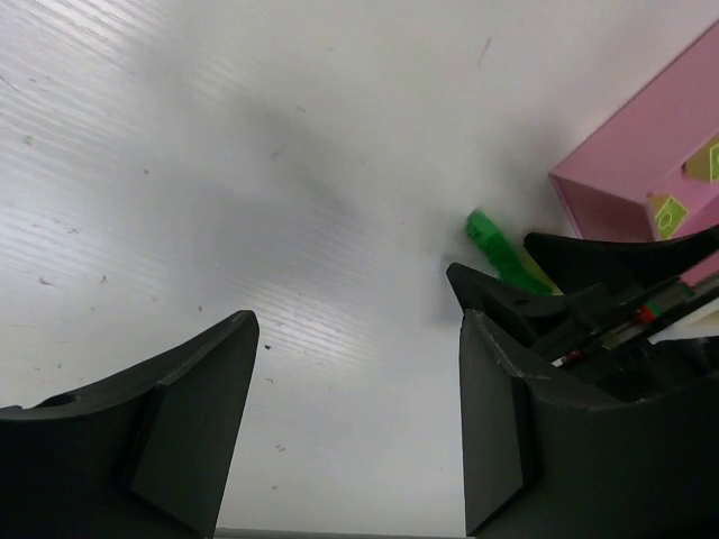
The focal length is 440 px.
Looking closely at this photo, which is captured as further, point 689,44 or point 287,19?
point 689,44

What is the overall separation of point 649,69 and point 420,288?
0.216 m

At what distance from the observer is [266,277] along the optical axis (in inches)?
10.22

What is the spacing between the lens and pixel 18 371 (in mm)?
230

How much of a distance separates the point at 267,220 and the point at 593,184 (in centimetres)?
20.1

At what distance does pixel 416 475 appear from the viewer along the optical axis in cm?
39.5

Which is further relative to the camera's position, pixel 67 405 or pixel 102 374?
pixel 102 374

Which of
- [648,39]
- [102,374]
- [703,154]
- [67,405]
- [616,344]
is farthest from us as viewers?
[703,154]

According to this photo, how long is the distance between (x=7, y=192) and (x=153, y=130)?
6.9 centimetres

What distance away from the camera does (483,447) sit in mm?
105

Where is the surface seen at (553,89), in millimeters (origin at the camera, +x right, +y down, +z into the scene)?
(123, -117, 277)

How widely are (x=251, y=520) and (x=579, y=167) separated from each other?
35.4 centimetres

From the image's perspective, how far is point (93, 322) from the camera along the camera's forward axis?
0.767 feet

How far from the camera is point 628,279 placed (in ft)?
0.815

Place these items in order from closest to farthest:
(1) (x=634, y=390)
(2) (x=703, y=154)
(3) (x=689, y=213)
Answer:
(1) (x=634, y=390) → (2) (x=703, y=154) → (3) (x=689, y=213)

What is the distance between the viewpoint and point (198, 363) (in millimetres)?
99

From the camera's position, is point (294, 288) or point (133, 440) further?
point (294, 288)

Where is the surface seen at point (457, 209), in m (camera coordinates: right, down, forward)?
(0.064, -0.042, 0.289)

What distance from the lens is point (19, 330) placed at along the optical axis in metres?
0.222

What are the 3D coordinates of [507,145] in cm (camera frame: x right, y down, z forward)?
(9.5, -8.2, 28.2)

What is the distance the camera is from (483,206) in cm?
29.6

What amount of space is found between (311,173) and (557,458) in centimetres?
20.3

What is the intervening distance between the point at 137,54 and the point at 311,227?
0.387ft
